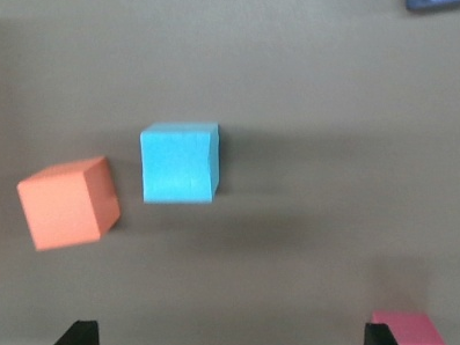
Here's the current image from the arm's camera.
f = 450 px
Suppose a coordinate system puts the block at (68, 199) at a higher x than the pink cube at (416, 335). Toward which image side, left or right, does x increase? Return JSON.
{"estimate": "left"}
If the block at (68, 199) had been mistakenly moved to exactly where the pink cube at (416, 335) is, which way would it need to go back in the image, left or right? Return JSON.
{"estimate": "left"}
